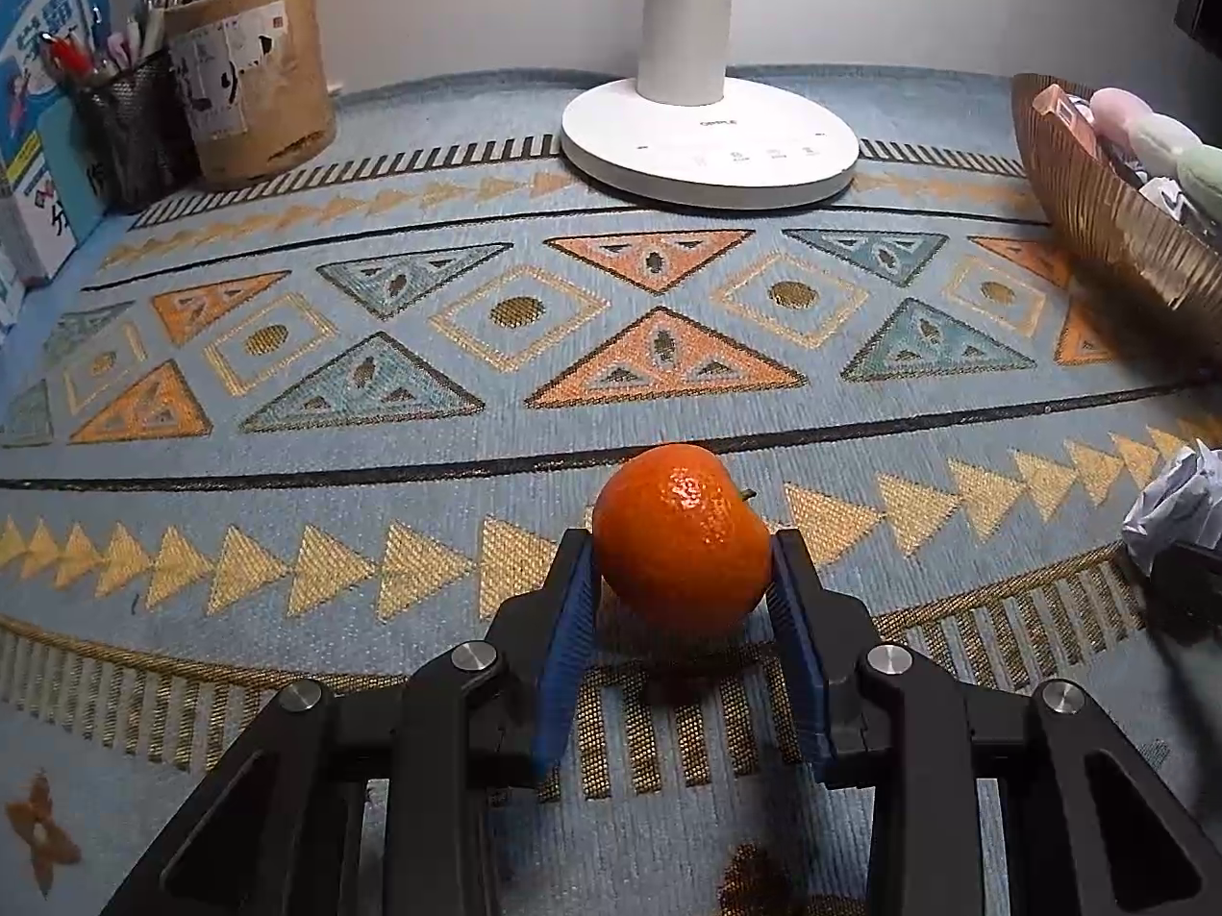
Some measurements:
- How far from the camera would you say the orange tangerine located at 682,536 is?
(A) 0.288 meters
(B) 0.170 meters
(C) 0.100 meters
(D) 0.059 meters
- C
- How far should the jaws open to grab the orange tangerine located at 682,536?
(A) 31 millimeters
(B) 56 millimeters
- A
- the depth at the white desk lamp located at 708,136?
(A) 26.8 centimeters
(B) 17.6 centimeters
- A
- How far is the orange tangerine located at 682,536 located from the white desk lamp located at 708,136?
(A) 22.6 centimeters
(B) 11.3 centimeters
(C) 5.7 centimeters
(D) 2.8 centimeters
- A
